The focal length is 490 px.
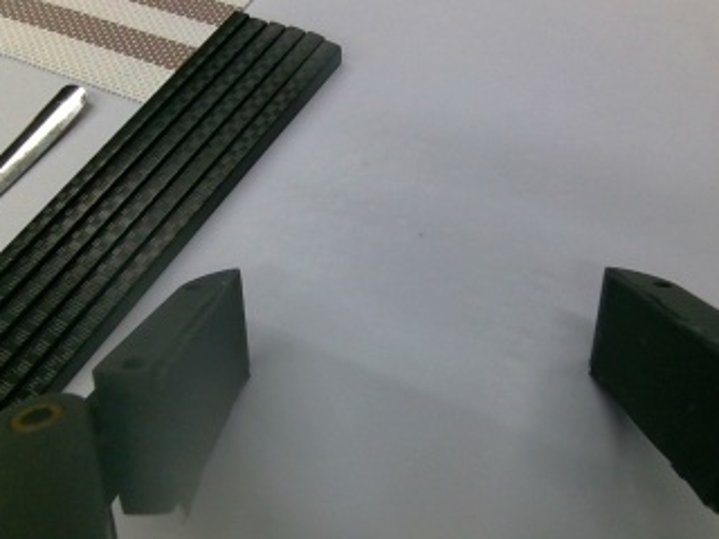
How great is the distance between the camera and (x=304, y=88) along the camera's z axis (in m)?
0.138

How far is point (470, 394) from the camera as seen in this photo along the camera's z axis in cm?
10.1

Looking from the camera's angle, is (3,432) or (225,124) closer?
(3,432)

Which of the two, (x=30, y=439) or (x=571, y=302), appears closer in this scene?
(x=30, y=439)

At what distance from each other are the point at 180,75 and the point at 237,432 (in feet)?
0.335

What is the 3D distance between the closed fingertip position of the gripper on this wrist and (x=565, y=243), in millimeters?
39

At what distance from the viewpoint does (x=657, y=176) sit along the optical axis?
4.90 inches

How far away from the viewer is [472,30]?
6.04 inches

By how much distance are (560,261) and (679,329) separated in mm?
47

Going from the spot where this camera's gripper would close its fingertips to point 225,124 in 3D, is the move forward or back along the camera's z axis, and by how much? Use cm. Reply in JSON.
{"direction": "forward", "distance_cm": 2.1}

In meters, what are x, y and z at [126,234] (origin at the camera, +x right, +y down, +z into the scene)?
(-0.056, -0.008, 0.119)

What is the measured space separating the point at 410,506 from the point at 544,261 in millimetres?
62

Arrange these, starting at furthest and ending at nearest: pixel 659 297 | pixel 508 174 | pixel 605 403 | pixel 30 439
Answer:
pixel 508 174, pixel 605 403, pixel 659 297, pixel 30 439

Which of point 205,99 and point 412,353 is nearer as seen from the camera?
point 412,353

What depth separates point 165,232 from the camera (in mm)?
119

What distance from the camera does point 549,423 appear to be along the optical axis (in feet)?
0.319

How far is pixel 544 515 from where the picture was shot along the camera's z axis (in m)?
0.090

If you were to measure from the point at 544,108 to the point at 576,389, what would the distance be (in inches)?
3.16

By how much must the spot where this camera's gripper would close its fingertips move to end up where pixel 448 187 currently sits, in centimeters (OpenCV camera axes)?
(1.0, -2.7, 1.3)

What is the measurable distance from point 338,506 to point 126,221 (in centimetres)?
8.2

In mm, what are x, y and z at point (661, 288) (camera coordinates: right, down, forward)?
(50, 3, 78)

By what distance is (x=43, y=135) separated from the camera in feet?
0.449

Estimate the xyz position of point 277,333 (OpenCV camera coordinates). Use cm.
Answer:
(-1.8, 1.4, 10.9)

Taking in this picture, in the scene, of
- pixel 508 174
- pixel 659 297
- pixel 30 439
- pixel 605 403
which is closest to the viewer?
pixel 30 439

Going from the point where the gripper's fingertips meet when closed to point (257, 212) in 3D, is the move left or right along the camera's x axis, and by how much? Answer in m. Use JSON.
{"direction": "left", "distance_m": 0.039}

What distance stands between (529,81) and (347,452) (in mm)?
115

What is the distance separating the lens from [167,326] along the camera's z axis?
0.234 ft
